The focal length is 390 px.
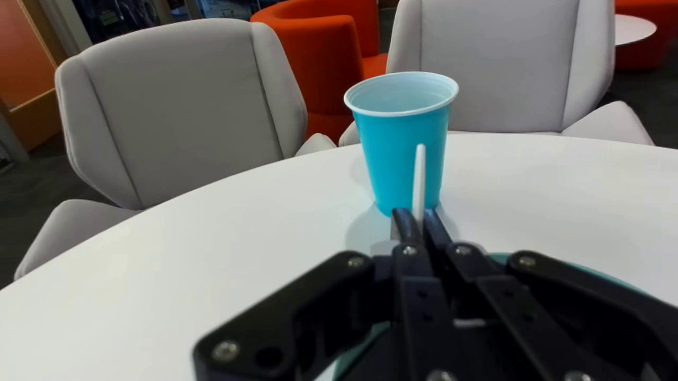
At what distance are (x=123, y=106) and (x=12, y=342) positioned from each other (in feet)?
2.356

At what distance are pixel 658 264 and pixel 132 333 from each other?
0.399m

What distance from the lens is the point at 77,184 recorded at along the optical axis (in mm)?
2083

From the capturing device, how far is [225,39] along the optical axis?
3.008 ft

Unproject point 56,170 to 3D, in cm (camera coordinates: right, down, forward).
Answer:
(-166.4, -12.3, 227.3)

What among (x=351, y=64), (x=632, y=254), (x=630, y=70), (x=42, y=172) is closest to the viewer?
(x=632, y=254)

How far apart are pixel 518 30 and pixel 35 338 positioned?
1144 millimetres

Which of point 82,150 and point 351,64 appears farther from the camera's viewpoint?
point 351,64

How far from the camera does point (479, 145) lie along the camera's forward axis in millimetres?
470

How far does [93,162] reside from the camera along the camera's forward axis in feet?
2.937

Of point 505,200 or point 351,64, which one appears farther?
point 351,64

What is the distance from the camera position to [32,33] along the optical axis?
7.766 ft

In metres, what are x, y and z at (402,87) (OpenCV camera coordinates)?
(0.057, -0.098, 0.365)

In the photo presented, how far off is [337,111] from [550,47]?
2.176ft

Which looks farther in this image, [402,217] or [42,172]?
[42,172]

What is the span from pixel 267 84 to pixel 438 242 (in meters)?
0.879

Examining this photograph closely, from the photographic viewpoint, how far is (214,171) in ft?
3.345

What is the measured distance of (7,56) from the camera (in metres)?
2.286

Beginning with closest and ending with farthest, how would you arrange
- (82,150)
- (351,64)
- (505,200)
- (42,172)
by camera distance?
(505,200) < (82,150) < (351,64) < (42,172)

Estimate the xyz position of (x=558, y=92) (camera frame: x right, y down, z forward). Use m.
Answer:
(0.587, -0.268, 1.059)

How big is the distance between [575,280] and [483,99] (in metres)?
1.106

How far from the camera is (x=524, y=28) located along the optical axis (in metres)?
1.021

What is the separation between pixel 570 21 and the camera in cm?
98.6
